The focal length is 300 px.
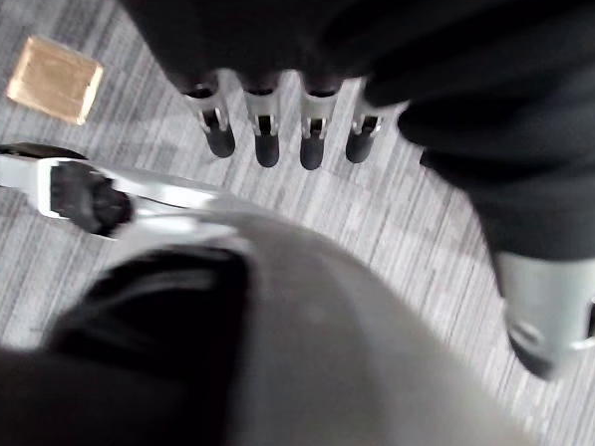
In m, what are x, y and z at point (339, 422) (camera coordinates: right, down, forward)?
(0.011, 0.052, 0.077)

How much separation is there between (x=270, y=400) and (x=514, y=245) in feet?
0.225

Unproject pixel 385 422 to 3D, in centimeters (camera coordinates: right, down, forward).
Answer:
(2.4, 5.4, 7.9)

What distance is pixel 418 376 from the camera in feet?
0.311

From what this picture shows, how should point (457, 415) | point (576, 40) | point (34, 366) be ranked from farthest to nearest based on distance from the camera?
point (457, 415) > point (34, 366) > point (576, 40)

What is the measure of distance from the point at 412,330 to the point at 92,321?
0.332 feet

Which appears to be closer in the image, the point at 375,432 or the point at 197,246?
the point at 375,432

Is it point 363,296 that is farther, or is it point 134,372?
point 363,296

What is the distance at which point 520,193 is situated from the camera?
0.200 ft

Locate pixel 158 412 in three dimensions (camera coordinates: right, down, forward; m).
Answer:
(-0.031, 0.043, 0.066)

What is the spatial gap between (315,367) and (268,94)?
0.359 ft

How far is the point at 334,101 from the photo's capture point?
141 mm

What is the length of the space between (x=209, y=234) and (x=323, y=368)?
11.2cm

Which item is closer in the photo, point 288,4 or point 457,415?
point 288,4

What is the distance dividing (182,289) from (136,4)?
84 millimetres

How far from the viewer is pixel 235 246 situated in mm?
156

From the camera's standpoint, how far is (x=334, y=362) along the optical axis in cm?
8.5

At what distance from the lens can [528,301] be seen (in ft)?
0.250

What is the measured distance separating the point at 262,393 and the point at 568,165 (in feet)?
0.253

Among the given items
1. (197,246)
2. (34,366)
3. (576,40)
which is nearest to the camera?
(576,40)

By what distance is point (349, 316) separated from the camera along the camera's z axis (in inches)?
3.97

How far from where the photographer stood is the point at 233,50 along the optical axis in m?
0.067

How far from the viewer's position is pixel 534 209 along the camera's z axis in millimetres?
63
